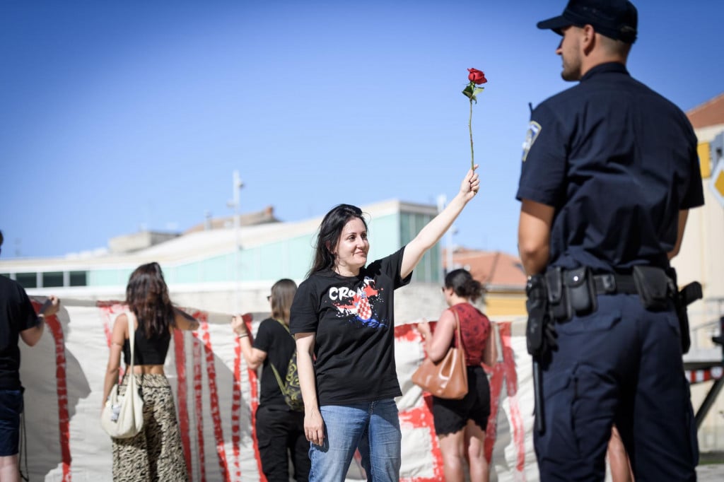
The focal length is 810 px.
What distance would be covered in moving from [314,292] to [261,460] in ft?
7.32

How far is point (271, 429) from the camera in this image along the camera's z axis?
6.16m

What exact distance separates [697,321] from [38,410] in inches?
853

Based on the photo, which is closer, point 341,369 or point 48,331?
point 341,369

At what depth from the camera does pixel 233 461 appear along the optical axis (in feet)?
24.6

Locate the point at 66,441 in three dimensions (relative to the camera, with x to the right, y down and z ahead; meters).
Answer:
(-2.60, 1.77, 7.14)

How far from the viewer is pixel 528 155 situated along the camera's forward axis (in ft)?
10.0

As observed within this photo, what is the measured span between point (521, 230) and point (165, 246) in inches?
3068

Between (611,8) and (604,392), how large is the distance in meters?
1.44

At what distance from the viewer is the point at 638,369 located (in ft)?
9.41

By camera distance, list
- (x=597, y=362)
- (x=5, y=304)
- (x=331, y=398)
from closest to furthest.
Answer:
(x=597, y=362) → (x=331, y=398) → (x=5, y=304)

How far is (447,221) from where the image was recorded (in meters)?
4.54

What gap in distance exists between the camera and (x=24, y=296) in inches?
239

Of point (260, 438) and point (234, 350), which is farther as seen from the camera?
point (234, 350)

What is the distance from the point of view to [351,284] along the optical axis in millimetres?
4582

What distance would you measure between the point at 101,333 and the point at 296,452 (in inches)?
90.2

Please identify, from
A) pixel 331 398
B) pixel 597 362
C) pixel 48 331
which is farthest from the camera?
pixel 48 331

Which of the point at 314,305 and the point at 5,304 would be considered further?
the point at 5,304

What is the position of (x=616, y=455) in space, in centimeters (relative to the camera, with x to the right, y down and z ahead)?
(145, 122, 461)

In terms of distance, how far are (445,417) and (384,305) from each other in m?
2.36

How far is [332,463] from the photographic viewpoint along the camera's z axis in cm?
432

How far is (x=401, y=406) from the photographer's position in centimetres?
771

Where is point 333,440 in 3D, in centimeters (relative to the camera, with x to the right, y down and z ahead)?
(-15, 107, 433)
